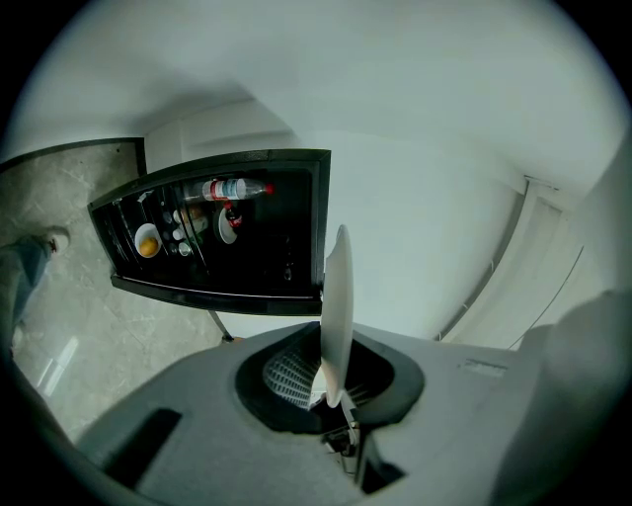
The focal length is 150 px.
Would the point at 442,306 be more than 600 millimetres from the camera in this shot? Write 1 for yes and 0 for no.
1
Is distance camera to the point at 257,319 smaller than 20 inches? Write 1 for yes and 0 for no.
0
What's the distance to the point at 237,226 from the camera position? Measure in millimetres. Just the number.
611
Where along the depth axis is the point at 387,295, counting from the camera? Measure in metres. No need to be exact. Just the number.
1.10
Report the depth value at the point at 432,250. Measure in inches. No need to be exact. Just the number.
35
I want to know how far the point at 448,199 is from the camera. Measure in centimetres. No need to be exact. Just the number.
71
